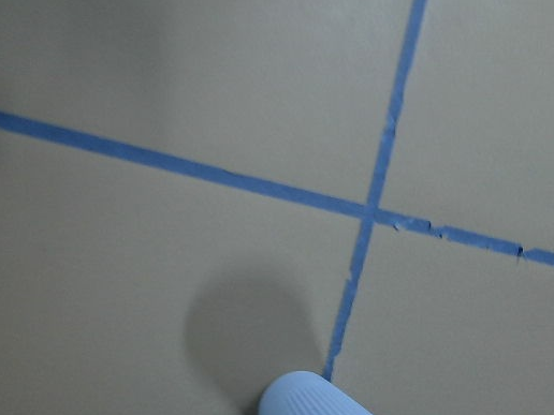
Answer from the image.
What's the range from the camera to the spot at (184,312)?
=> 31.4 centimeters
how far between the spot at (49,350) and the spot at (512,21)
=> 37.5 centimeters
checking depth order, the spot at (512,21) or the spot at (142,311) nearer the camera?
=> The spot at (142,311)
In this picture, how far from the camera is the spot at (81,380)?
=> 30.1 centimeters
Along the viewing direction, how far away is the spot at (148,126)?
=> 29.8 centimeters
